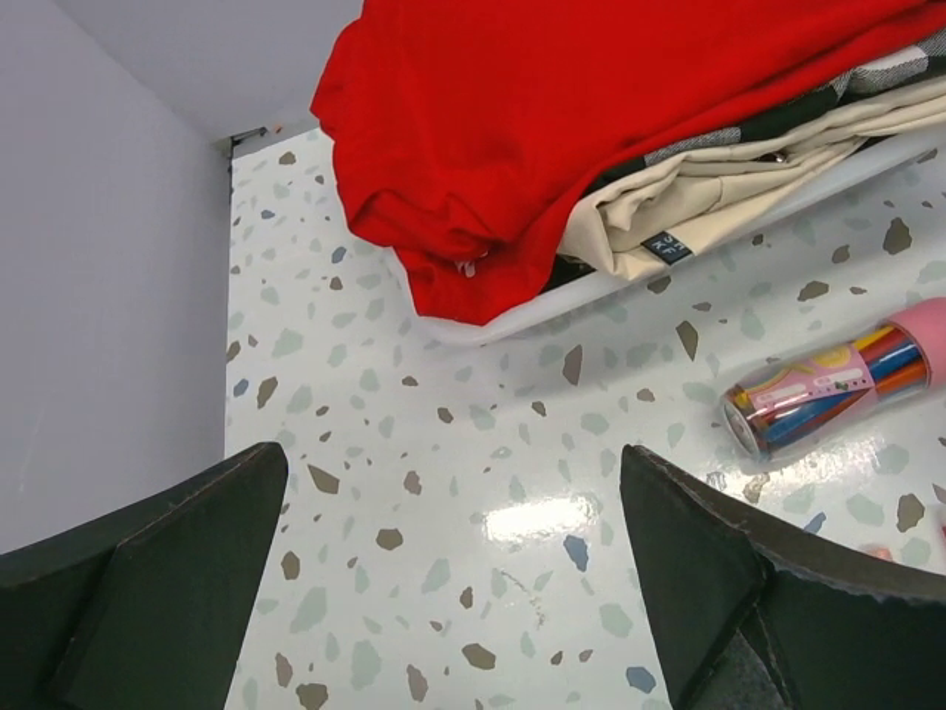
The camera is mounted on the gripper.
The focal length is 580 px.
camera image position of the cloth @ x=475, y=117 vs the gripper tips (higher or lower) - higher
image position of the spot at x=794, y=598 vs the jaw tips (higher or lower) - lower
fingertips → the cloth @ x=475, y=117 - 0.224 m
